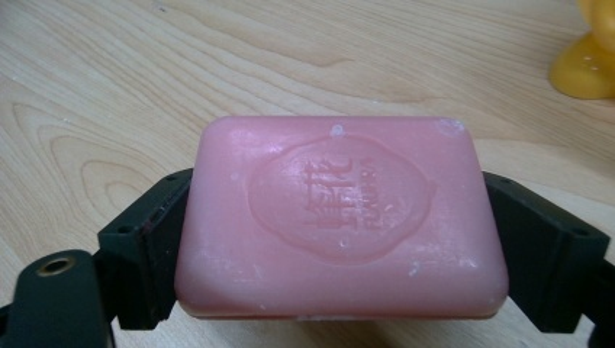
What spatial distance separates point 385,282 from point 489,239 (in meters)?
0.026

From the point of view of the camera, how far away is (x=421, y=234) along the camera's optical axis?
69mm

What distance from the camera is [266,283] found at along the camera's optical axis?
66 mm

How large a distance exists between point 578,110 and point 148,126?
21.0 cm

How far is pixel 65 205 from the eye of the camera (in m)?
0.150

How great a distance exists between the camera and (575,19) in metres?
0.171

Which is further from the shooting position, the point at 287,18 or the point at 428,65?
the point at 287,18

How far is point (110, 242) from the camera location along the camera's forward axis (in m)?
0.062

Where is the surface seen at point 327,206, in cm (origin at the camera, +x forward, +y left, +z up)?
(7.1, -0.5, -0.7)

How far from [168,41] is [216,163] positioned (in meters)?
0.160

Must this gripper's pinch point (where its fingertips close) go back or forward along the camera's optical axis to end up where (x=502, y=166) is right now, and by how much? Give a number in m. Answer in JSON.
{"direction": "forward", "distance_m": 0.023}

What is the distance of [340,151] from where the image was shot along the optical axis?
0.077 m

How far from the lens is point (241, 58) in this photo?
0.184 meters

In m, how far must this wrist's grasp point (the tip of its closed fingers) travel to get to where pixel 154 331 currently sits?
0.086

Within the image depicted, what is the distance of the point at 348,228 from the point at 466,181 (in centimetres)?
3.1

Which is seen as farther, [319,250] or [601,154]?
[601,154]

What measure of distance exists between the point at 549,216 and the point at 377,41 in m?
0.141

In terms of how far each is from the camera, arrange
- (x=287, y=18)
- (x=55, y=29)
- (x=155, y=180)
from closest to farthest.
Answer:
1. (x=155, y=180)
2. (x=287, y=18)
3. (x=55, y=29)

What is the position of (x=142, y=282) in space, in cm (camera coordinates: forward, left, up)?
(6.4, 3.3, -2.2)

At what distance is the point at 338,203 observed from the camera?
0.234 feet

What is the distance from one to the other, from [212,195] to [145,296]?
2.5cm

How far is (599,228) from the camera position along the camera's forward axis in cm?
11.9

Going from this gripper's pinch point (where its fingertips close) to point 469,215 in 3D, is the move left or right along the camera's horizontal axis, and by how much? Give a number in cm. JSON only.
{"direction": "right", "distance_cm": 2.8}

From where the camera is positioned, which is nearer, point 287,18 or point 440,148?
point 440,148

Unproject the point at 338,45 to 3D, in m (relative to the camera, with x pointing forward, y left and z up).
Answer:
(0.181, -0.018, 0.074)

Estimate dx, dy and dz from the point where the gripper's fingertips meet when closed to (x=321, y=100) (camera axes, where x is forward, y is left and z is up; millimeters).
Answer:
(51, 1, 44)

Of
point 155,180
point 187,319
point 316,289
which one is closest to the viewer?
point 316,289
